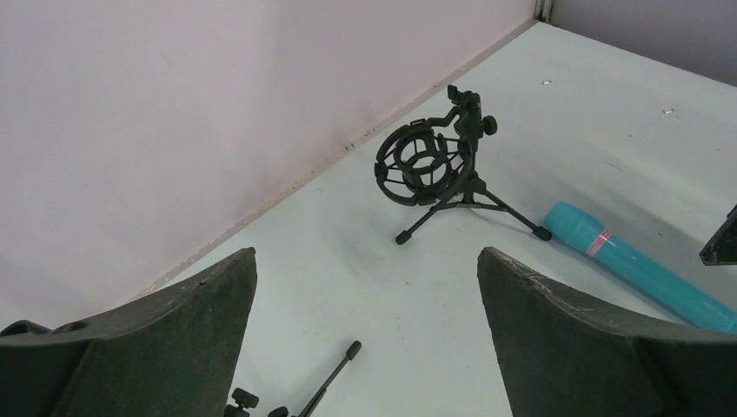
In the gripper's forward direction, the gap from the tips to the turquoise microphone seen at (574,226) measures 19.2 centimetres.
